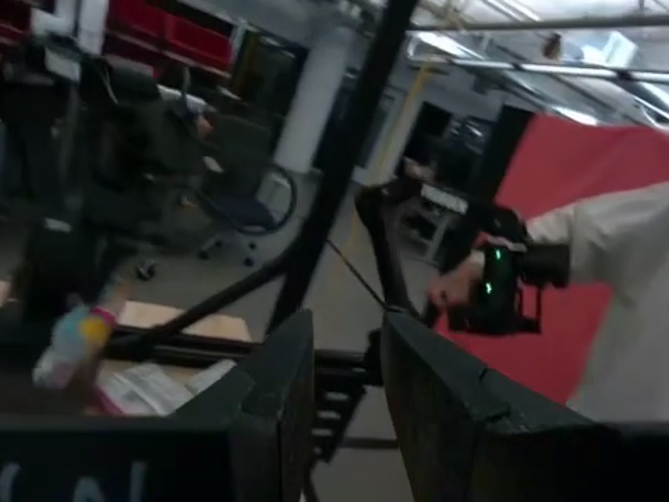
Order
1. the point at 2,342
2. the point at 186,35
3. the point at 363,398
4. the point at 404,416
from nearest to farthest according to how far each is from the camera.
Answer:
the point at 404,416 → the point at 2,342 → the point at 363,398 → the point at 186,35

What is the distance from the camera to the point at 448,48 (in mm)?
5336

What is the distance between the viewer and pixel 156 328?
2.337 ft

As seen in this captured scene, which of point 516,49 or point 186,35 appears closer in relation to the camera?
point 186,35

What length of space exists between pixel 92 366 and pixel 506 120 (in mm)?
2956

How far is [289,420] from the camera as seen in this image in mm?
66

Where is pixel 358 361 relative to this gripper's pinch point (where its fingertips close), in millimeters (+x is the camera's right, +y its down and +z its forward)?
(45, 210, 829)

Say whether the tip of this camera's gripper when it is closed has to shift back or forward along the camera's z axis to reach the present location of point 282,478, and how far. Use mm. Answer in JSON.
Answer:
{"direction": "back", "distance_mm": 47}

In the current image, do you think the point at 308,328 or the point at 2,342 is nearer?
the point at 308,328

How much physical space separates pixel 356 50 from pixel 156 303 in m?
4.078

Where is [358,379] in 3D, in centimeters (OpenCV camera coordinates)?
(4.7, 25.6, 89.5)

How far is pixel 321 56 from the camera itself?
205.60 inches

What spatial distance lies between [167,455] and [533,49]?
605.2cm

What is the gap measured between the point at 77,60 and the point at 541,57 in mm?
5673

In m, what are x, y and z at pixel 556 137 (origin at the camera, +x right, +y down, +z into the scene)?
(1.344, -0.688, 2.795)

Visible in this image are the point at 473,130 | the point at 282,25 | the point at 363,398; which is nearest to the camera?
the point at 363,398

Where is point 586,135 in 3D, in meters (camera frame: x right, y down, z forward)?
(1.451, -0.664, 2.670)

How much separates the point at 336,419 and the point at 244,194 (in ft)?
9.581

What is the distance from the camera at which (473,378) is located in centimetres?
7.1

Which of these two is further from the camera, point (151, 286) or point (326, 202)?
point (151, 286)

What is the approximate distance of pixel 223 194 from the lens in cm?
351.4

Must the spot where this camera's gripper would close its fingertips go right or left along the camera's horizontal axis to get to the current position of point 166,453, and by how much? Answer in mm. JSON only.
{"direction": "left", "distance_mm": 17}

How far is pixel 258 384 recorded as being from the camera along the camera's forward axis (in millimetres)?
67

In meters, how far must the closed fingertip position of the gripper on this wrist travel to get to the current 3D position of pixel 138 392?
0.583

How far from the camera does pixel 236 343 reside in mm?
826

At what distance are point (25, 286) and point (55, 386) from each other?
0.553ft

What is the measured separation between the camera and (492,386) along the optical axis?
0.068 metres
